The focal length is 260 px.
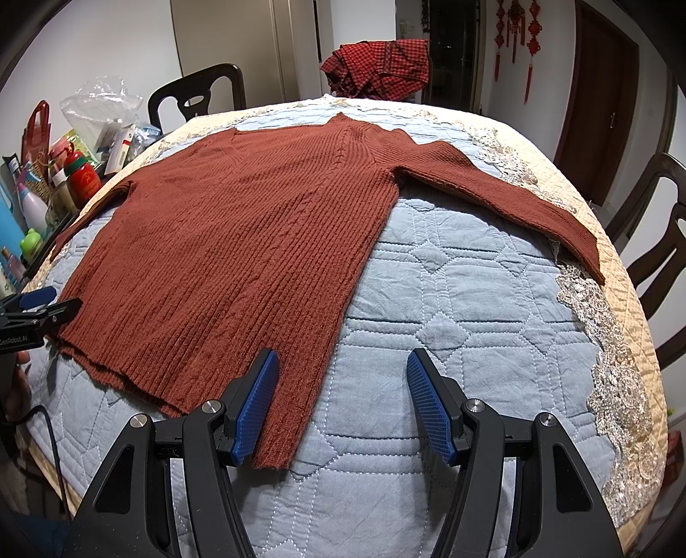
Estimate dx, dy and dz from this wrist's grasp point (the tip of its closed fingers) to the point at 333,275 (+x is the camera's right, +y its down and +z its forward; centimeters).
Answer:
(-0.5, -4.3, 1.1)

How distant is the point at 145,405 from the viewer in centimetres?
9.8

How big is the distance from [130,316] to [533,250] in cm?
27.6

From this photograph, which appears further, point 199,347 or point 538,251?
point 538,251

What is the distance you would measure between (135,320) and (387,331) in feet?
0.481

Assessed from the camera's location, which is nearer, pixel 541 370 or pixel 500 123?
pixel 541 370

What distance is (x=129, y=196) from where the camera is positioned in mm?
242

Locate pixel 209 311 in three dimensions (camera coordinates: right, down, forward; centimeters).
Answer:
(-6.9, 1.3, 12.5)

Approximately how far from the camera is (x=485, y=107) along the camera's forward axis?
81.67 inches

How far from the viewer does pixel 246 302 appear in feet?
0.422

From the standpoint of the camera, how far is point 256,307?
12.7 cm

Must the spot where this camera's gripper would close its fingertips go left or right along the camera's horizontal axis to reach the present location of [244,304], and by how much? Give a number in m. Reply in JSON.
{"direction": "left", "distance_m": 0.050}

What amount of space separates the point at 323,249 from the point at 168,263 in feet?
0.356

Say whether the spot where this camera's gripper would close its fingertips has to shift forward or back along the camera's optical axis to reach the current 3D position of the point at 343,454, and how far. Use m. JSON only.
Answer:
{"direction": "back", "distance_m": 0.040}

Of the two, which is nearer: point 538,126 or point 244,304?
point 244,304

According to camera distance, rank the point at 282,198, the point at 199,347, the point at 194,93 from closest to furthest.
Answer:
the point at 199,347
the point at 282,198
the point at 194,93

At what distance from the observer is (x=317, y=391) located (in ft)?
0.345

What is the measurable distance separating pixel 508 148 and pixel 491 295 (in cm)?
29.1

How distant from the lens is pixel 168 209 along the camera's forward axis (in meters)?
0.200

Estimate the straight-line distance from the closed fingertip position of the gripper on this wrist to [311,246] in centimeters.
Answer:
6.8

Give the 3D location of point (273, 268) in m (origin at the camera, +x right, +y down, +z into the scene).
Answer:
(-0.037, -0.011, 0.143)

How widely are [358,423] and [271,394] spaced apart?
37mm

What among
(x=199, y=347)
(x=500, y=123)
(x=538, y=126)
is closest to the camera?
(x=199, y=347)

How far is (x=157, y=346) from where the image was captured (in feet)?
0.362

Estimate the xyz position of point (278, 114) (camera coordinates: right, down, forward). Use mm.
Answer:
(-119, -327, 413)

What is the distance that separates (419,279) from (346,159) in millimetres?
143

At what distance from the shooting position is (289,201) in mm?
186
